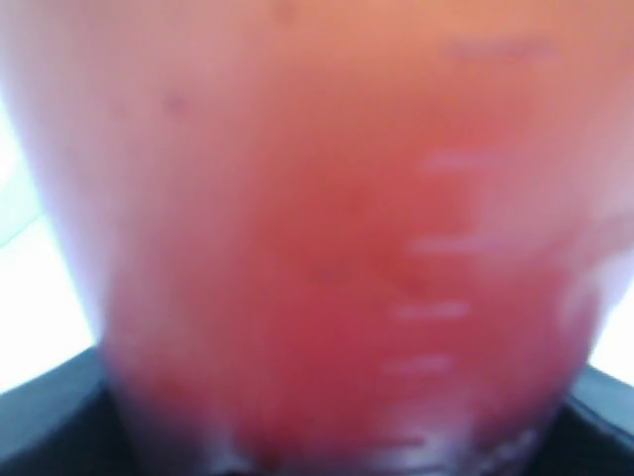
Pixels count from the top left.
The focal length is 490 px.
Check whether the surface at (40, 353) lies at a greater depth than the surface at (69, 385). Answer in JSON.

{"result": true}

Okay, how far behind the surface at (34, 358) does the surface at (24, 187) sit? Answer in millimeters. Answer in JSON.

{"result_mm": 46}

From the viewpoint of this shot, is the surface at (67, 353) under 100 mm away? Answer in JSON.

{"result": false}

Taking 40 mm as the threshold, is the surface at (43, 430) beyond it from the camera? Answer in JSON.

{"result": true}

